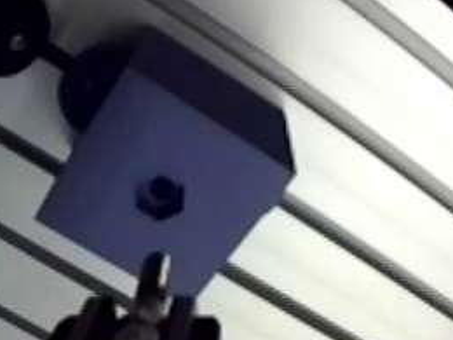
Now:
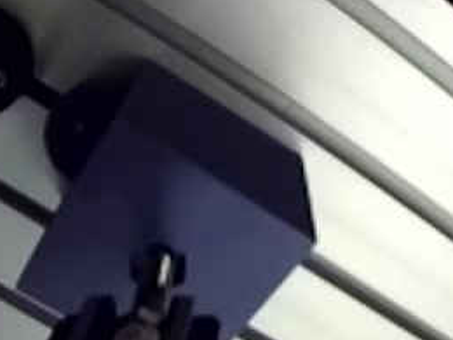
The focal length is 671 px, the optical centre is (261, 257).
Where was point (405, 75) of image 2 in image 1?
[374, 40]
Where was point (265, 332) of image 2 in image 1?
[252, 272]
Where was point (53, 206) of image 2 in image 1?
[63, 157]
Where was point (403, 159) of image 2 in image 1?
[373, 114]
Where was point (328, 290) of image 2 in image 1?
[308, 233]
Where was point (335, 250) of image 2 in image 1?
[314, 196]
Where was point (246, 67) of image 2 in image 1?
[235, 32]
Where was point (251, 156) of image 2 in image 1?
[240, 105]
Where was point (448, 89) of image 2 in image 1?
[413, 53]
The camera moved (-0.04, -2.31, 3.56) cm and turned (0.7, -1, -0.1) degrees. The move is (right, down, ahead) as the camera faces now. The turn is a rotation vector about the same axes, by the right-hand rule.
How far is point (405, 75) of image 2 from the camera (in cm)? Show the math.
Match in image 1: (374, 40)
Lens distortion: too large to triangulate
Depth by eye: about 25.4 cm
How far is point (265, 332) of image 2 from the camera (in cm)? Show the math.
Match in image 1: (252, 272)
Lens distortion: small
Without the rotation = (252, 272) rotated by (-0.7, 1, 0.1) degrees = (264, 280)
Disparity in y = 280 - 332 = -52 px
Pixels from centre = 280 - 257 = 23 px
Depth = (focal length * move down - pixels from centre * move ahead) / disparity = (671 * (-2.31) - 23 * 3.56) / (-52) = (-1550.01 - 81.88) / (-52) = -1631.89 / (-52) = 31.4 cm
